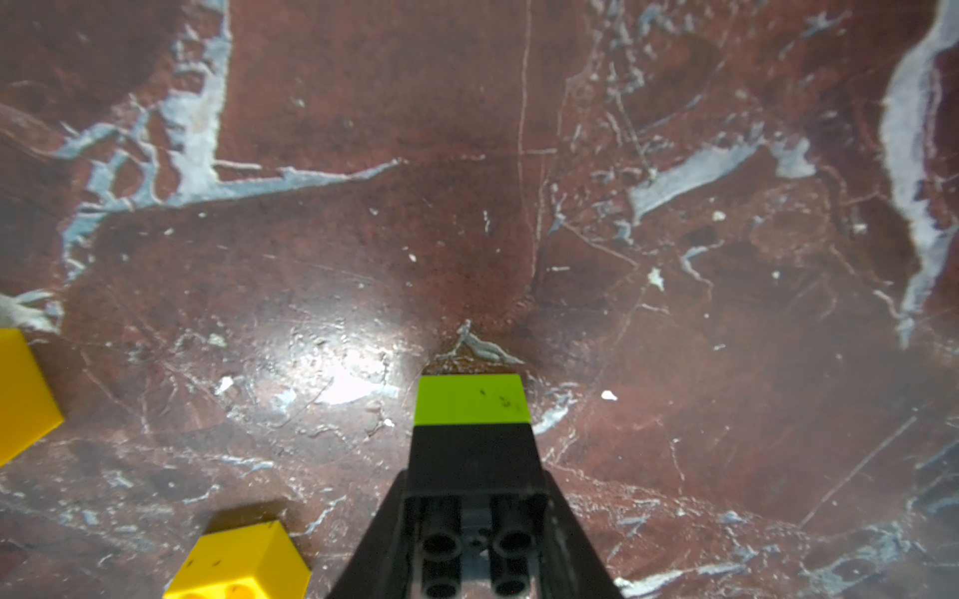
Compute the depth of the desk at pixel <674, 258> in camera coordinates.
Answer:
about 98 millimetres
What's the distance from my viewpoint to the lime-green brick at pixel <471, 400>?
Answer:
about 97 millimetres
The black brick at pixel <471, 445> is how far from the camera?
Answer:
about 84 millimetres
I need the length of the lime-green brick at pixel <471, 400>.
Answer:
about 32 millimetres
